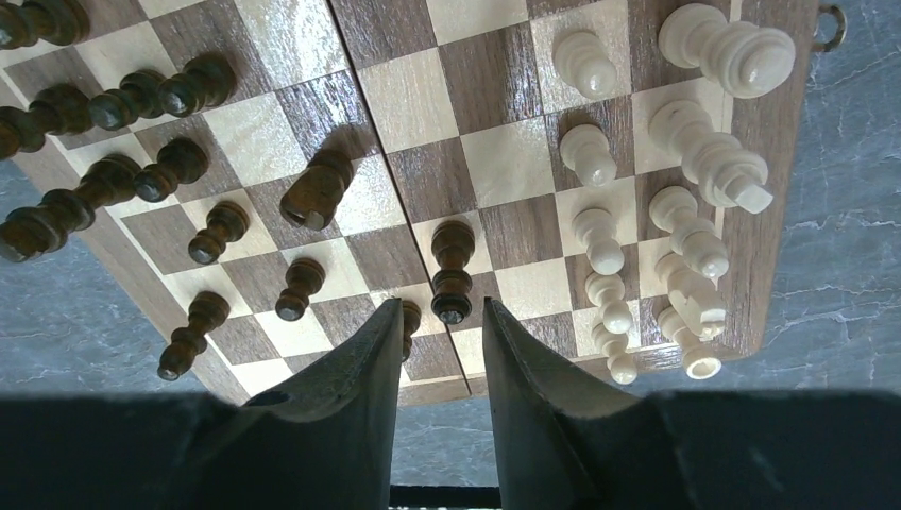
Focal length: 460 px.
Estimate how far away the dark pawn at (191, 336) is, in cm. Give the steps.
True size ≈ 4.3 cm
Opposite edges: (164, 378), (218, 296)
Size in pixels = √((218 - 164)² + (378 - 296)²) = 98 px
Distance = focal length × true size / size in pixels = 460 × 4.3 / 98 = 20.2 cm
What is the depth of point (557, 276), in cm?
19.7
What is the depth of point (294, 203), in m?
0.140
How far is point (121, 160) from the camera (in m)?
0.172
